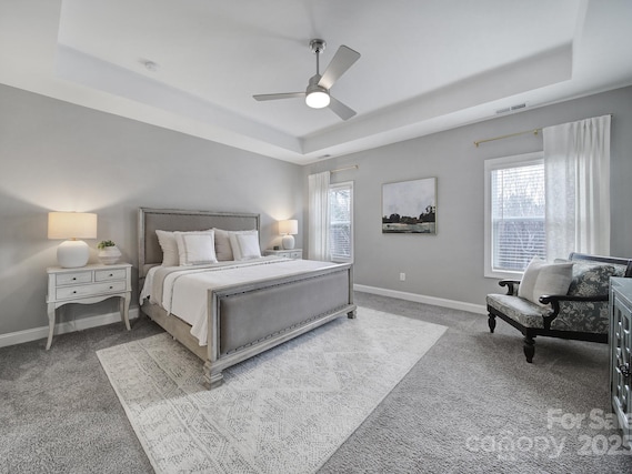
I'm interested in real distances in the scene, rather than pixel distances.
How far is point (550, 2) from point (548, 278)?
228 cm

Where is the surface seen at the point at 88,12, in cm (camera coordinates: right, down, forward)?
(-184, -181, 209)

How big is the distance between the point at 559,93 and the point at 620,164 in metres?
0.97

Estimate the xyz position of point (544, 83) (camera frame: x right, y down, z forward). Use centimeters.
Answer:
(236, -159, 287)

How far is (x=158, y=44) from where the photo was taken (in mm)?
2491

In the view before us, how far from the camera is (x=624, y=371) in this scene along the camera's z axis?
1.46 meters

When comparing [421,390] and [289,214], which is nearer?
[421,390]

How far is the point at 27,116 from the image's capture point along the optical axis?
2.73 metres

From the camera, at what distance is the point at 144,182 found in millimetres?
3584

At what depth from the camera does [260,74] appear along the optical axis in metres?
3.02

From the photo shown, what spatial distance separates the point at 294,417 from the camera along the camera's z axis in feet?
5.54

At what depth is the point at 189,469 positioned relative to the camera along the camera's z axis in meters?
1.30

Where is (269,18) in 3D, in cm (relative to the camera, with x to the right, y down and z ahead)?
(-39, -181, 221)

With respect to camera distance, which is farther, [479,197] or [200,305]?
[479,197]

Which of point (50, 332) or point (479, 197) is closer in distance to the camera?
point (50, 332)

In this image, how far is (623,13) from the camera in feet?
6.31

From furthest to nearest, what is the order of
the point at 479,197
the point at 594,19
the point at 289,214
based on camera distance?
the point at 289,214
the point at 479,197
the point at 594,19

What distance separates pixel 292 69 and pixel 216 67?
83cm

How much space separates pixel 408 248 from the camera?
14.9 feet

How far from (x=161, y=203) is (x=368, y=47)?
3.24 m

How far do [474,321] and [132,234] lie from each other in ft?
15.1

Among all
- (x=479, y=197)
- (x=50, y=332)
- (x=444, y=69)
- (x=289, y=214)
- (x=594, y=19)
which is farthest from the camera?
(x=289, y=214)

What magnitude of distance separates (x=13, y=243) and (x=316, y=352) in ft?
10.9
